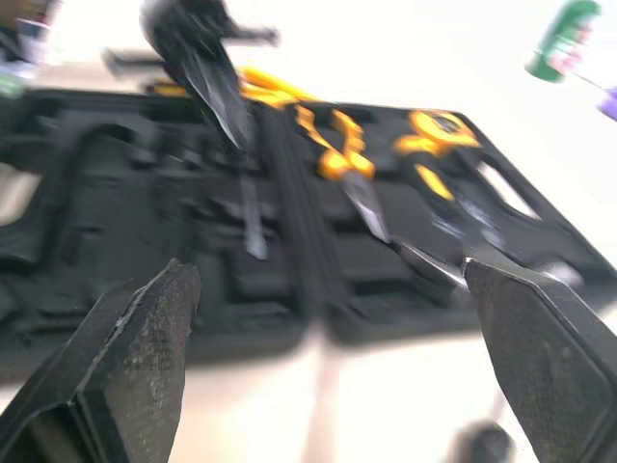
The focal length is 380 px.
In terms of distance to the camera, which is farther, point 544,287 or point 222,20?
point 222,20

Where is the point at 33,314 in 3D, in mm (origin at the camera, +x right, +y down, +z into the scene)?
(-125, 38, 170)

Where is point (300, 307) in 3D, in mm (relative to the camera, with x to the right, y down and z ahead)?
(-4, 38, 187)

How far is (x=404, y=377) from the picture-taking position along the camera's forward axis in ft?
0.61

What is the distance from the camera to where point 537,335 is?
6.9 cm

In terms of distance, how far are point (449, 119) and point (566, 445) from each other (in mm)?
336

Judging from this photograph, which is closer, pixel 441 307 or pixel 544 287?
pixel 544 287

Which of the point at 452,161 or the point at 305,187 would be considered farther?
the point at 452,161

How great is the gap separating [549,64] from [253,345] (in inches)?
25.78

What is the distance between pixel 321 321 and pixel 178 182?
0.14 meters

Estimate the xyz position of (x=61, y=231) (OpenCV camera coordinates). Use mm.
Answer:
(-137, 1, 208)

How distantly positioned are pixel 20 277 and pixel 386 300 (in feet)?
0.60

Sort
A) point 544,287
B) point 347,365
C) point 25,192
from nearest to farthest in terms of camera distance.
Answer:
point 544,287
point 347,365
point 25,192

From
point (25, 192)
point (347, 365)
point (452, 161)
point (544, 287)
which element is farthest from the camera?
point (452, 161)

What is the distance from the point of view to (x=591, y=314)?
0.06m

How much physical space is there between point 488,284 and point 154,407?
7.5cm

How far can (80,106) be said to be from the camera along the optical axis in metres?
0.29

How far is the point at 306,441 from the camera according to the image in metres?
0.16

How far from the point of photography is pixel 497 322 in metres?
0.08

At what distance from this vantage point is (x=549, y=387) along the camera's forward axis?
66 millimetres

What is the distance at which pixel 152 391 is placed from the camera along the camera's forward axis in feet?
0.22

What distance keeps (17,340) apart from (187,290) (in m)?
0.12

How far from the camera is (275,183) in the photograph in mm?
251
